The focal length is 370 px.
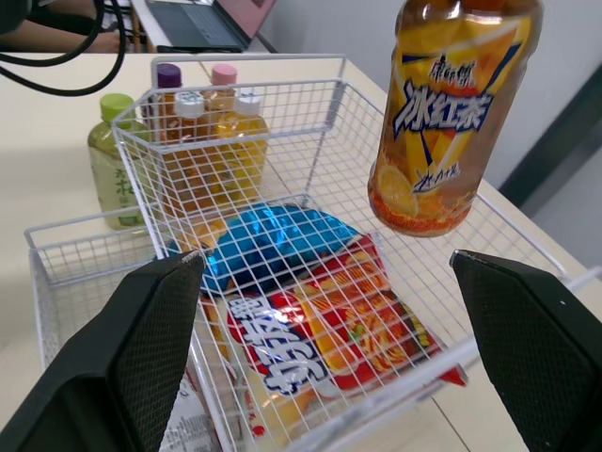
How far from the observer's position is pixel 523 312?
0.236ft

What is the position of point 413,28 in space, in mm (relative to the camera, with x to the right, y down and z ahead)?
(50, -88, 160)

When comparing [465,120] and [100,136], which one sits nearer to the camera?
[465,120]

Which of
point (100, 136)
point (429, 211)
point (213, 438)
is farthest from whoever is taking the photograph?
point (100, 136)

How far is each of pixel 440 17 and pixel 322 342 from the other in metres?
0.23

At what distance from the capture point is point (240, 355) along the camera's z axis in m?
0.29

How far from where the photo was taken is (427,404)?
36.8 cm

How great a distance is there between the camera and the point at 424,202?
20.5 cm

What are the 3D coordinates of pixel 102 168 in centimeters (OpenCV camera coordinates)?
(-19.7, -6.0, 36.6)

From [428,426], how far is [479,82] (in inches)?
12.73

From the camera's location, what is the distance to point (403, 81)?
17.5 cm

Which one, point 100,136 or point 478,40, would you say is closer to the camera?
point 478,40

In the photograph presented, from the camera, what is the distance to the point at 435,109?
0.565 feet

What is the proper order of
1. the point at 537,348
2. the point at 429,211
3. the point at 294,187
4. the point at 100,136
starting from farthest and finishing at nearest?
the point at 294,187
the point at 100,136
the point at 429,211
the point at 537,348

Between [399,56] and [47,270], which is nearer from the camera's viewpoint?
[399,56]

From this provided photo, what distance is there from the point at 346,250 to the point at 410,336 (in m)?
0.11

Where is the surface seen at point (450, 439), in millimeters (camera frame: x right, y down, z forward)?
(144, 202, 350)

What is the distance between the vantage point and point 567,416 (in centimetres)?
6.1

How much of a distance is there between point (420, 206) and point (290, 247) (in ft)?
0.56

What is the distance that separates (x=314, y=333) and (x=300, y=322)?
0.01m

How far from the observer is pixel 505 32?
0.15 metres

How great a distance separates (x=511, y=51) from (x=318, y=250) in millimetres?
248

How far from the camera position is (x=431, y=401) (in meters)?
0.37
